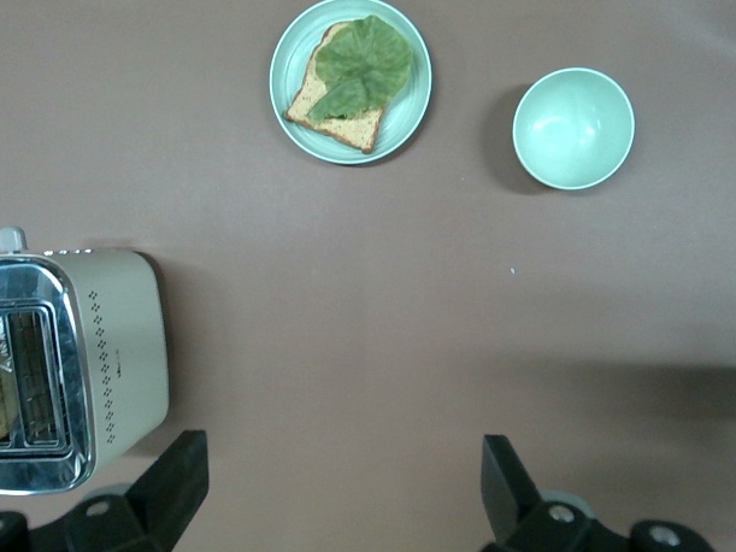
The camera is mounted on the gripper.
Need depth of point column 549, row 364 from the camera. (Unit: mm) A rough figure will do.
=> 603 millimeters
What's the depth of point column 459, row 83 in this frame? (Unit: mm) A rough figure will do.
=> 584 millimeters
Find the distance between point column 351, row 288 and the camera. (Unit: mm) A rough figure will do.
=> 618 millimeters
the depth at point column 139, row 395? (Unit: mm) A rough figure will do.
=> 561 millimeters
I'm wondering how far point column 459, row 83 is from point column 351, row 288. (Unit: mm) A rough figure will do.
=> 293 millimeters
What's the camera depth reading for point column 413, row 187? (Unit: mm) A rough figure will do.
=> 600 millimeters
